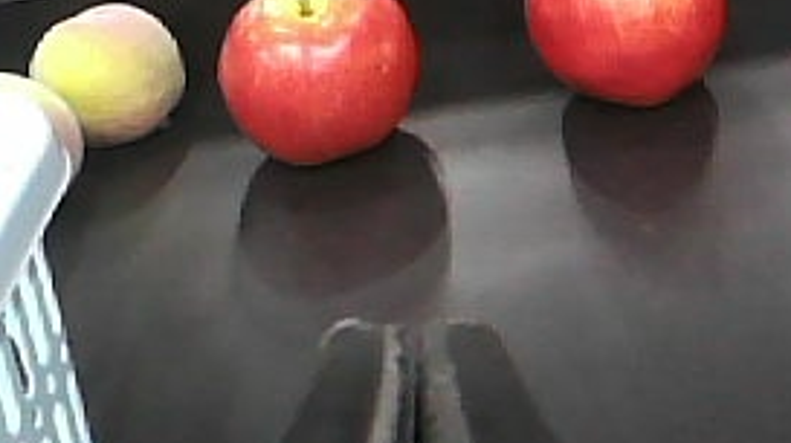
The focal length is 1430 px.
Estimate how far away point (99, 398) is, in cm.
57.7
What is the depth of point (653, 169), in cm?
65.6
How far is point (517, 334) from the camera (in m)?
0.563
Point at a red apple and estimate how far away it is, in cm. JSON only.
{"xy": [320, 56], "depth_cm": 67.3}
